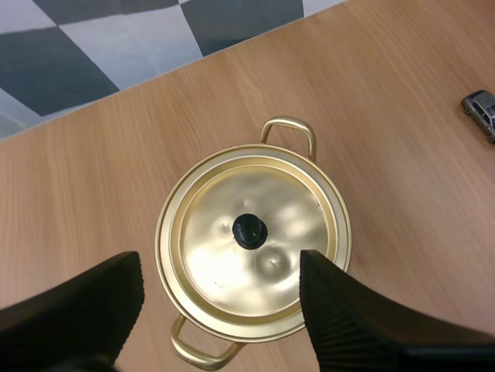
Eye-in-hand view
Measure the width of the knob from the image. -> 3.0 cm
